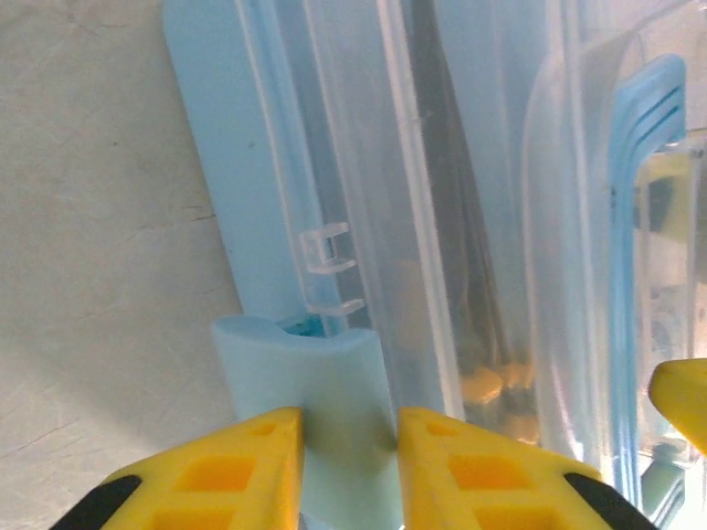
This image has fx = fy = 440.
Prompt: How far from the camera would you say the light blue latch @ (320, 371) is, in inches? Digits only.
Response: 3.4

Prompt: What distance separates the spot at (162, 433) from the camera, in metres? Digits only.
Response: 0.156

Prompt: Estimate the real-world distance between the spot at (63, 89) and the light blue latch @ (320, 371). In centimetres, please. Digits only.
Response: 11.7

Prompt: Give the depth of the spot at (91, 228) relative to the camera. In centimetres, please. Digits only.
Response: 13.7

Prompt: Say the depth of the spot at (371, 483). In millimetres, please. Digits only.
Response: 86

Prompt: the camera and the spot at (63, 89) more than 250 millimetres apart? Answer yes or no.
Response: no

